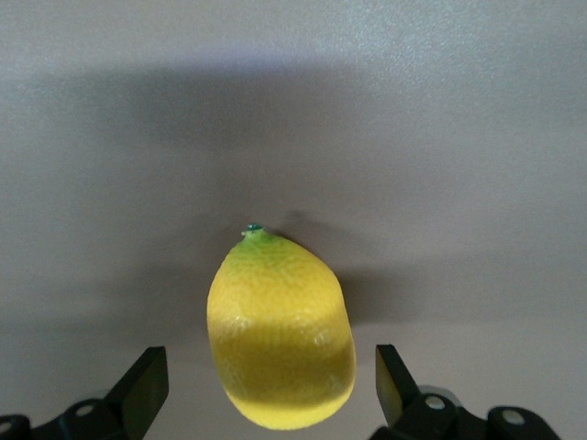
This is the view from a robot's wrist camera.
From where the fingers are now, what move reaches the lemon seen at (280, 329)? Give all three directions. 0.5 centimeters to the right / 2.3 centimeters up / 2.9 centimeters back
